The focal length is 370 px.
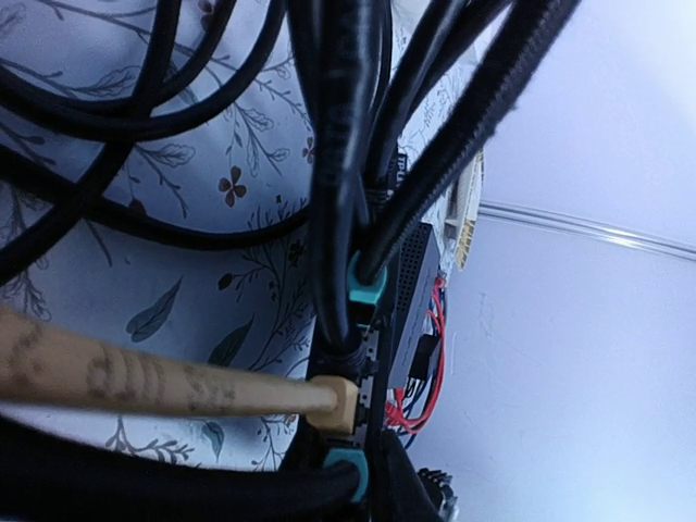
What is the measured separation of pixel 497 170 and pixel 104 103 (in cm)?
76.6

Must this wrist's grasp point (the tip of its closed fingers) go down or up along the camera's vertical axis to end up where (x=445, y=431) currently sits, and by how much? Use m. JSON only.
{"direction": "down", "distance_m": 0.303}

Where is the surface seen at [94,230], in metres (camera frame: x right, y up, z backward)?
(-0.067, 0.007, -0.083)

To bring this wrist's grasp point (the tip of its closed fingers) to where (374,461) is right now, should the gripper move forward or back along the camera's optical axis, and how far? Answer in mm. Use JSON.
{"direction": "back", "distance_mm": 21}

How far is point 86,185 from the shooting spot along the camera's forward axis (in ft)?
0.251

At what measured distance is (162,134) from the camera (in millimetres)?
94

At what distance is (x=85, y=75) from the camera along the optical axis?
0.226 ft

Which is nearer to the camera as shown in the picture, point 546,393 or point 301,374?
point 301,374

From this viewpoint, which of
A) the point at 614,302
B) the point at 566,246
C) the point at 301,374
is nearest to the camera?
the point at 301,374

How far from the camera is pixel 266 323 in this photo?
170 mm

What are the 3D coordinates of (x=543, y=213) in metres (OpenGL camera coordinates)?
(0.466, 0.100, -0.785)

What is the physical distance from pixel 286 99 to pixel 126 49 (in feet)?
0.259

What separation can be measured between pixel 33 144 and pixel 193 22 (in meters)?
0.062

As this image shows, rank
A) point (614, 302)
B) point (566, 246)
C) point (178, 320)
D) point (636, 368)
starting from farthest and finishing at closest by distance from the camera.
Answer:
point (566, 246)
point (614, 302)
point (636, 368)
point (178, 320)

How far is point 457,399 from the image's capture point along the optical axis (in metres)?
0.699

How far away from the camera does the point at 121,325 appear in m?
0.096

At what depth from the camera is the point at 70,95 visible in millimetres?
67

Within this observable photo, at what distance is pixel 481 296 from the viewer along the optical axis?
0.777 metres

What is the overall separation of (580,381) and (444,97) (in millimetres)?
626

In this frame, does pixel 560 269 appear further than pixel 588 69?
Yes

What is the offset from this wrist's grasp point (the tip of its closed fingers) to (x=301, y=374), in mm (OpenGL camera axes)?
(-26, -19, -120)

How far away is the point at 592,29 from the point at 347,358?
0.537 metres

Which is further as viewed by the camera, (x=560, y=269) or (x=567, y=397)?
(x=560, y=269)

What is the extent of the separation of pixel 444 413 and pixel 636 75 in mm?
700

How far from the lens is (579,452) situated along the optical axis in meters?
0.577

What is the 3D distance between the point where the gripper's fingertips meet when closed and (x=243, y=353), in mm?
78

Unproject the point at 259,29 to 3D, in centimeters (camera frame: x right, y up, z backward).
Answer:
(-3.3, 8.6, -12.0)
